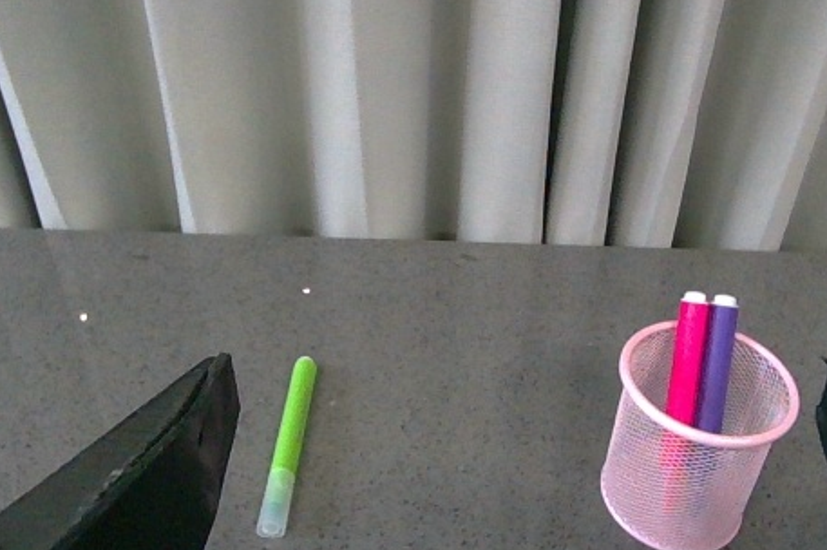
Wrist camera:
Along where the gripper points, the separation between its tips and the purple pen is 8.5 inches.
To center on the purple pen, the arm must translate right.
